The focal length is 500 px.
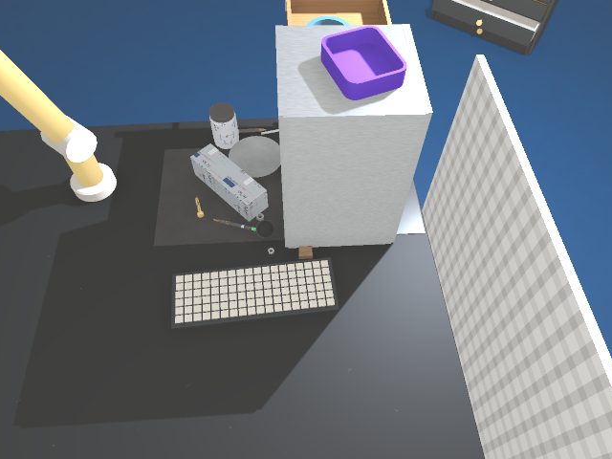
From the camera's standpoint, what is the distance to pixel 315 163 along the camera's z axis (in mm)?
934

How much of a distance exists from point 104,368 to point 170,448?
216mm

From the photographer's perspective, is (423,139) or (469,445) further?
(469,445)

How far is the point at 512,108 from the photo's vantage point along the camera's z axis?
2.324m

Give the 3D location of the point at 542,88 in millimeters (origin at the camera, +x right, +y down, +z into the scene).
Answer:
(1146, -683, 2402)

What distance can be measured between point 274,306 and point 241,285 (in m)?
0.090

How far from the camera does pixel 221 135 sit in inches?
51.14

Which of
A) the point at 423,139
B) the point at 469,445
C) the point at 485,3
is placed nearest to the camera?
the point at 423,139

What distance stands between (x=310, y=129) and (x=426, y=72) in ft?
5.915

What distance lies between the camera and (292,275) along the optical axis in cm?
113.0

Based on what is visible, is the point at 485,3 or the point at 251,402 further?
the point at 485,3

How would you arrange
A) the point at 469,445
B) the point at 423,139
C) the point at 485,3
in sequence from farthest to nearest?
the point at 485,3, the point at 469,445, the point at 423,139

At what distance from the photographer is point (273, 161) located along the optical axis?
1317 mm

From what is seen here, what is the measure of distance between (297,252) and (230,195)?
20.9 centimetres

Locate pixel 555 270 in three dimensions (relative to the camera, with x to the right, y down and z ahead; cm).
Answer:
(49.8, 8.1, 99.2)

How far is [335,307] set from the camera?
3.584ft

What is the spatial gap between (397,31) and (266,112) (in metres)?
1.387

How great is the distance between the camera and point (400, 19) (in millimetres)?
2678

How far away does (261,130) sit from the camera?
4.535ft

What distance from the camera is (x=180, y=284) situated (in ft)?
3.665

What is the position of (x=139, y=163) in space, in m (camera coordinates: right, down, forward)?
(-0.431, -0.169, 1.322)

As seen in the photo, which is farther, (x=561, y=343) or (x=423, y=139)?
(x=561, y=343)

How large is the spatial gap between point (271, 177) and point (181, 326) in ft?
1.456
